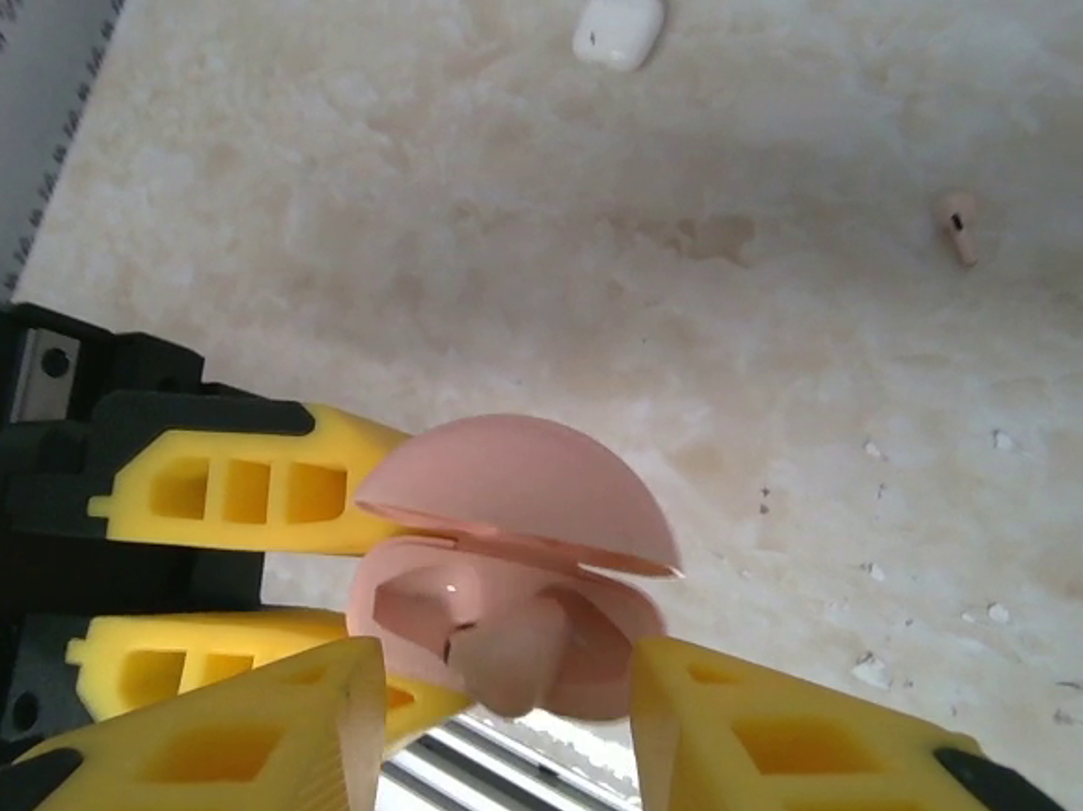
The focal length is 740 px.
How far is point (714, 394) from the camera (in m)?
0.363
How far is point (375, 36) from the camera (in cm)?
48.2
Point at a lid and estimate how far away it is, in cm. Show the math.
Position in the image: (500, 480)
Opposite edges: (387, 455), (659, 511)
Size in pixels = sqrt((659 - 387)^2 + (511 - 455)^2) = 278 px
Actual size: about 4.1 cm
Depth = focal length * actual size / size in pixels = 740 * 4.1 / 278 = 10.9 cm
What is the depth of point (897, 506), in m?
0.325
